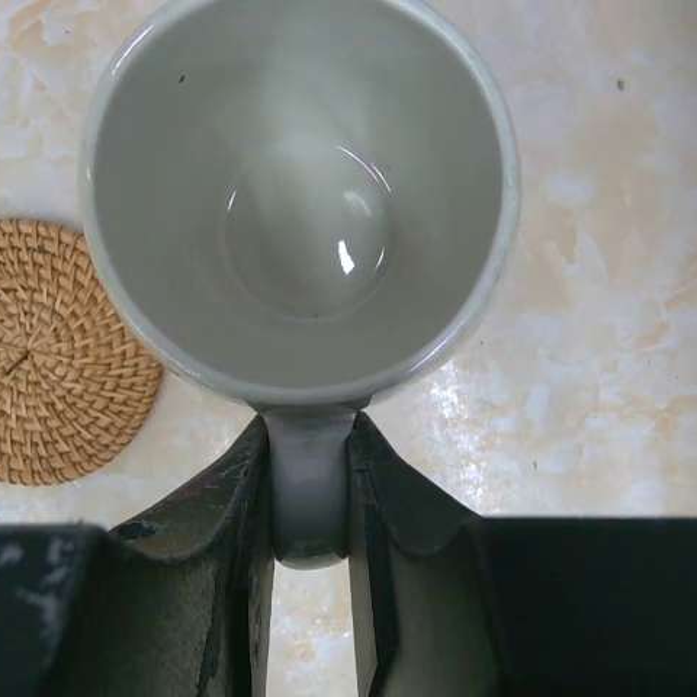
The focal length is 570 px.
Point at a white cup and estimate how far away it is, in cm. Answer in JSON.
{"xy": [302, 189], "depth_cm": 15.2}
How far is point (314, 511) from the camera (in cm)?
12.0
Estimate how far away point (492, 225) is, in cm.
11.6
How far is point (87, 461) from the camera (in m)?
0.21
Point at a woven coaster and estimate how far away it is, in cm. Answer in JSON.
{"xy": [21, 373], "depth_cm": 20.9}
